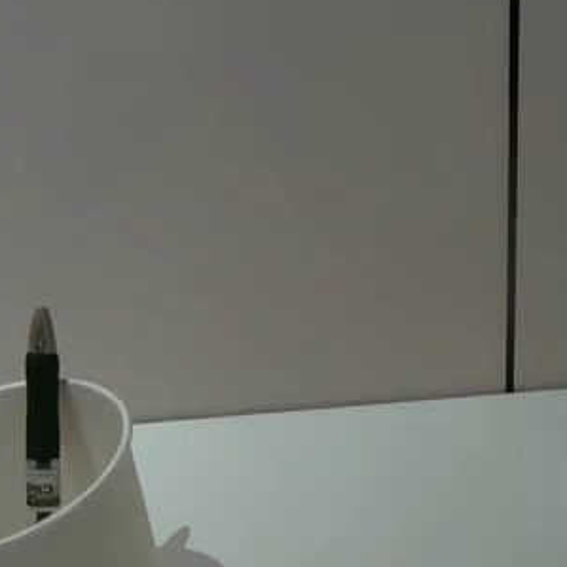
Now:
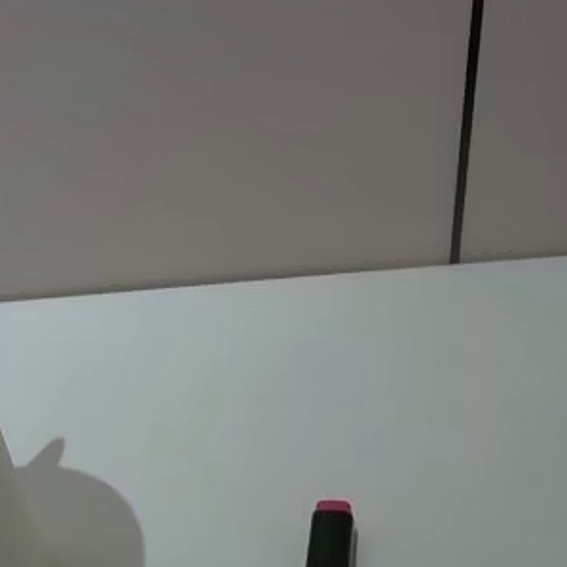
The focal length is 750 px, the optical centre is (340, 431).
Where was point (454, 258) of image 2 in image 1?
[509, 387]
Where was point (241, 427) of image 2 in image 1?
[324, 522]
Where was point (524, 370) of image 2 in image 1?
[558, 482]
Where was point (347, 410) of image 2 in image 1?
[409, 511]
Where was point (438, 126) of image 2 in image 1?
[487, 287]
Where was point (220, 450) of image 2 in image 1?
[307, 539]
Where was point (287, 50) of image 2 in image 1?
[366, 238]
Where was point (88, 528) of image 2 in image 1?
out of view
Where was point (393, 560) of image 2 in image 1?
out of view
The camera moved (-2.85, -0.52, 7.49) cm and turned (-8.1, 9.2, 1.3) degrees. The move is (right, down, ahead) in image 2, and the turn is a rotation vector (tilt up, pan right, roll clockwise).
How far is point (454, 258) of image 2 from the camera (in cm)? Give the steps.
Match in image 1: (509, 387)
Lens distortion: small
With the camera's turn undone = (509, 387) rotated by (8.1, -9.2, -1.3) degrees = (385, 279)
Disparity in x = 385 - 454 = -69 px
Pixels from centre = 385 - 340 = 45 px
Depth = (focal length * move right - pixels from centre * move ahead) / disparity = (750 * (-2.85) - 45 * 7.49) / (-69) = (-2137.5 - 337.05) / (-69) = -2474.55 / (-69) = 35.9 cm
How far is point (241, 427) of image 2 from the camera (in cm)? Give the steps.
Match in image 1: (324, 522)
Lens distortion: small
With the camera's turn undone = (324, 522) rotated by (8.1, -9.2, -1.3) degrees = (203, 418)
Disparity in x = 203 - 241 = -38 px
Pixels from centre = 203 - 340 = -137 px
Depth = (focal length * move right - pixels from centre * move ahead) / disparity = (750 * (-2.85) - (-137) * 7.49) / (-38) = (-2137.5 - (-1026.13)) / (-38) = -1111.37 / (-38) = 29.2 cm
